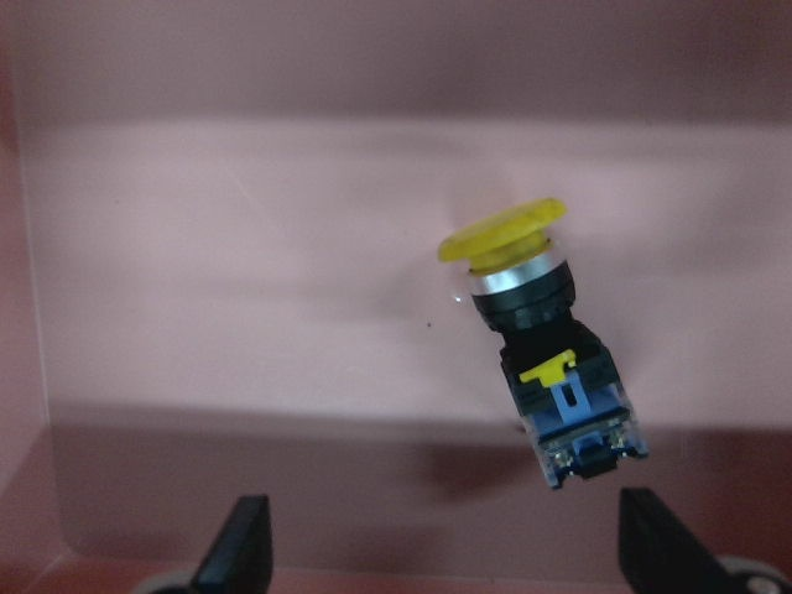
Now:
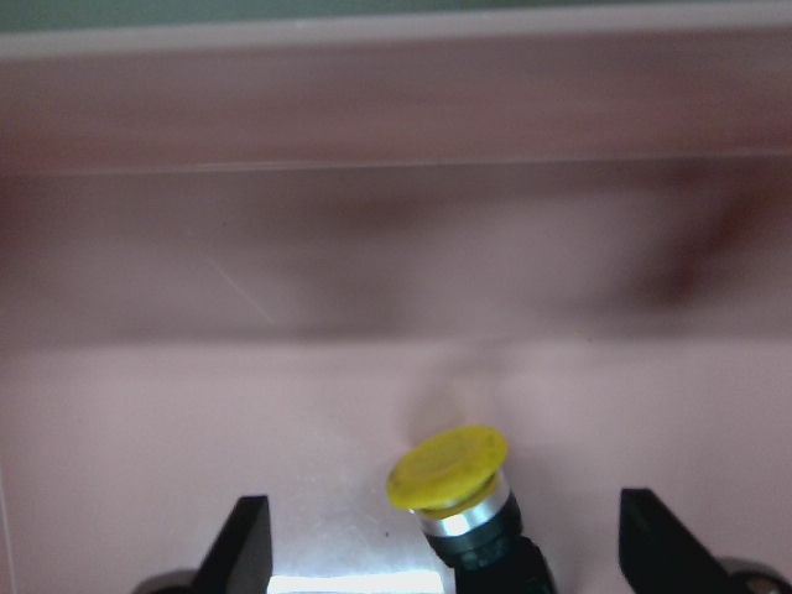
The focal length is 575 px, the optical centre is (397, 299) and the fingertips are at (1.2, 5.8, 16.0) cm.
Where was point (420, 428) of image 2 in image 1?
[470, 212]
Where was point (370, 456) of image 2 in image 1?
[417, 241]
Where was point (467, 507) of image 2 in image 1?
[524, 261]
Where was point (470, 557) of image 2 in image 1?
[524, 313]
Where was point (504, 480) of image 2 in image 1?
[560, 246]
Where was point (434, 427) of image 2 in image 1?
[485, 212]
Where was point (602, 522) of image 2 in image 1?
[657, 313]
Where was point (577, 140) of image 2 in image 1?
out of view
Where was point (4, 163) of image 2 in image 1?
out of view
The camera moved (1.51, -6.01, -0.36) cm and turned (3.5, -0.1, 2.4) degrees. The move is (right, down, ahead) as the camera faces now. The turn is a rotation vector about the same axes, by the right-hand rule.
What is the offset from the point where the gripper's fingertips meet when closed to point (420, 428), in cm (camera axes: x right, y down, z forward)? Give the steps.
Match in image 1: (470, 212)
Lens distortion: small
With the camera's turn undone = (470, 212) rotated by (-3.5, 0.1, -2.4) degrees = (468, 245)
Parallax in y = 245 - 428 = -183 px
Pixels from centre = 245 - 299 = -54 px
Depth = (focal length * move down - pixels from centre * move ahead) / parallax = (575 * (-6.01) - (-54) * (-0.36)) / (-183) = (-3455.75 - 19.44) / (-183) = -3475.19 / (-183) = 19.0 cm
Right of the camera = (x - centre x) * depth / focal length = (420 - 397) * 19.0 / 575 = 0.8 cm
Down from the camera = (y - centre y) * depth / focal length = (428 - 299) * 19.0 / 575 = 4.3 cm
Offset = (right, down, depth) - fingertips = (0.8, 4.3, 19.0) - (1.2, 5.8, 16.0) = (-0.4, -1.5, 3.0) cm
Between the fingers? no
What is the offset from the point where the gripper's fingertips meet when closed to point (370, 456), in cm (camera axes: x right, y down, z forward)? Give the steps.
Match in image 1: (417, 241)
Lens distortion: small
With the camera's turn undone = (417, 241) rotated by (-3.5, 0.1, -2.4) degrees = (416, 275)
Parallax in y = 275 - 456 = -181 px
Pixels from centre = 275 - 299 = -24 px
Depth = (focal length * move down - pixels from centre * move ahead) / parallax = (575 * (-6.01) - (-24) * (-0.36)) / (-181) = (-3455.75 - 8.64) / (-181) = -3464.39 / (-181) = 19.1 cm
Right of the camera = (x - centre x) * depth / focal length = (370 - 397) * 19.1 / 575 = -0.9 cm
Down from the camera = (y - centre y) * depth / focal length = (456 - 299) * 19.1 / 575 = 5.2 cm
Offset = (right, down, depth) - fingertips = (-0.9, 5.2, 19.1) - (1.2, 5.8, 16.0) = (-2.1, -0.6, 3.1) cm
Between the fingers? no
